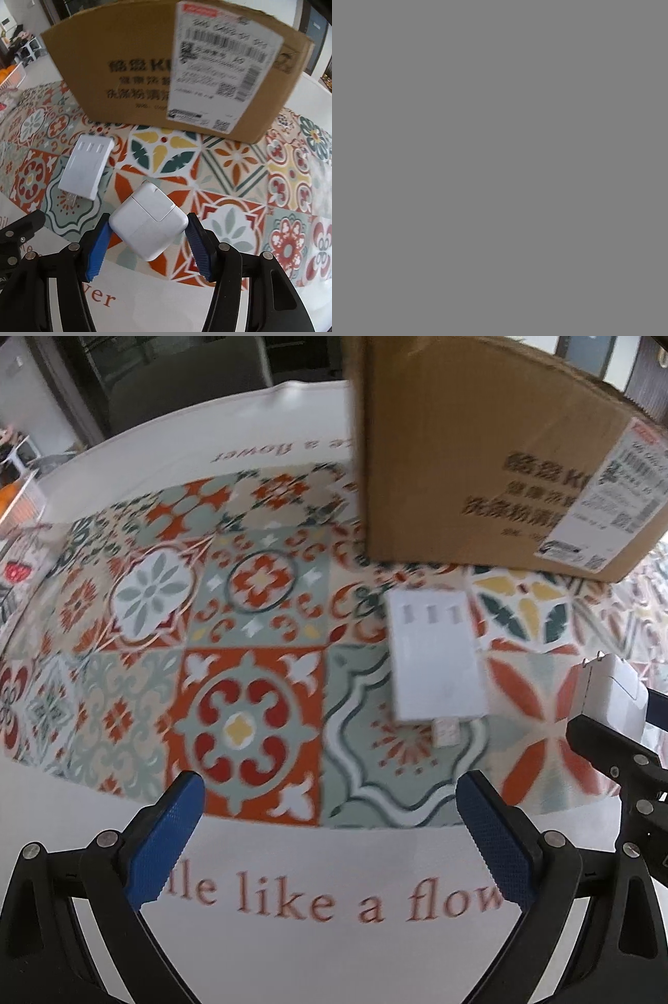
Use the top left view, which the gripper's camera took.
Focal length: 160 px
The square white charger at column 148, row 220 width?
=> ~4.3cm
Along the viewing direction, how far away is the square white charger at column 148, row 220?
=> ~10.2cm
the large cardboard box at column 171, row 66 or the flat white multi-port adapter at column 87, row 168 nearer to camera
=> the large cardboard box
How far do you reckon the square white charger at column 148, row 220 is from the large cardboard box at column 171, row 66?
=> ~12.0cm
